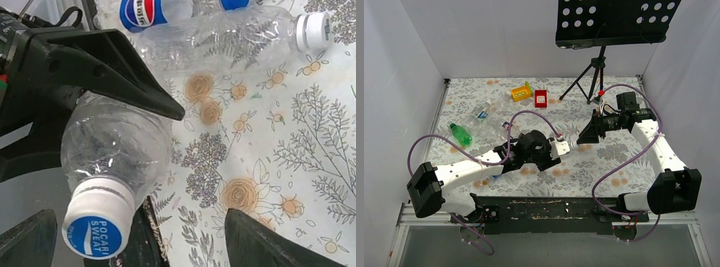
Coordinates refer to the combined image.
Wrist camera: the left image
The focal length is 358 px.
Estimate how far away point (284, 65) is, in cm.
36.0
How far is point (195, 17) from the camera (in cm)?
40.5
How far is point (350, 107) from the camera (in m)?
0.310
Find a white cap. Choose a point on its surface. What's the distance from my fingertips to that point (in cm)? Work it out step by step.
Where the fingertips would meet: pixel (140, 217), depth: about 14.9 cm
White cap: pixel (314, 30), depth: about 29.9 cm
Ahead = object depth - fingertip depth = 29.9 - 14.9 = 15.0 cm
Right of the fingertips: about 14.6 cm
Down from the fingertips: about -13.8 cm
Distance = sqrt(ahead^2 + right^2 + down^2) = sqrt(15.0^2 + 14.6^2 + (-13.8)^2) = 25.1 cm
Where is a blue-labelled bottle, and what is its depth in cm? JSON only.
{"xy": [157, 5], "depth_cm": 42.4}
